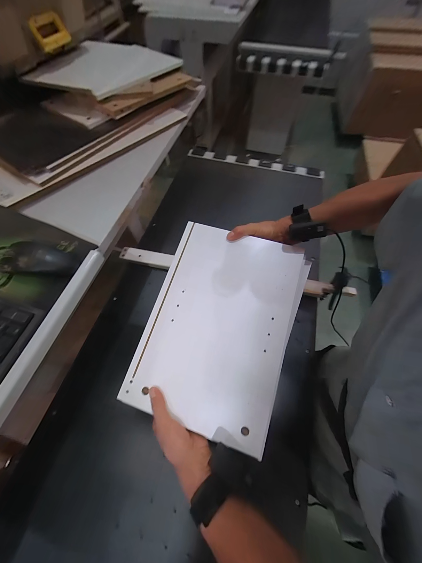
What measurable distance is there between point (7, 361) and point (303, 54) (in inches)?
92.42

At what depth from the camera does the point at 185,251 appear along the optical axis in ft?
1.507

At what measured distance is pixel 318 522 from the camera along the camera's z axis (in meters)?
0.503

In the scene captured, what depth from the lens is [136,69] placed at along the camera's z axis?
0.943 metres

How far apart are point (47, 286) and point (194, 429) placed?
0.356 metres

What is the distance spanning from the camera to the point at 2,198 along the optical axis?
1.842 feet

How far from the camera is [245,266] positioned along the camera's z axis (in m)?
0.456

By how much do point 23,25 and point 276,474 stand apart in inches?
52.95

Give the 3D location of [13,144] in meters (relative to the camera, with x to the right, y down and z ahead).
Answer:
(-0.552, -0.383, 0.582)

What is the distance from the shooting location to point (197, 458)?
334mm

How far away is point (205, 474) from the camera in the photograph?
1.033 feet

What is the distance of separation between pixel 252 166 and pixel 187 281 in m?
0.728

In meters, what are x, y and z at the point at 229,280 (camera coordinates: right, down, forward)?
(0.040, -0.002, 0.450)

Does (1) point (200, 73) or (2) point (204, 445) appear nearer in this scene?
(2) point (204, 445)

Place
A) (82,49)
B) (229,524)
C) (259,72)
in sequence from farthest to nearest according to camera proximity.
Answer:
(259,72) → (82,49) → (229,524)

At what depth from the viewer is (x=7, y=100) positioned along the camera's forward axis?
73.6 cm

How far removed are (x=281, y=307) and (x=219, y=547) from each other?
1.149ft

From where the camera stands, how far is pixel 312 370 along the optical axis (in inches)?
21.59

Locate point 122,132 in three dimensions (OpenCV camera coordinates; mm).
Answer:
(-308, -520, 727)

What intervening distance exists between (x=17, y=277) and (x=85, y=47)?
1087 millimetres

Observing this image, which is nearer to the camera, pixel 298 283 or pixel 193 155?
pixel 298 283

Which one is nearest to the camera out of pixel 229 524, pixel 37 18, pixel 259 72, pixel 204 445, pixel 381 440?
pixel 381 440

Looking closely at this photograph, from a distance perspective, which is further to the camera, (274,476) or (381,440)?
(274,476)
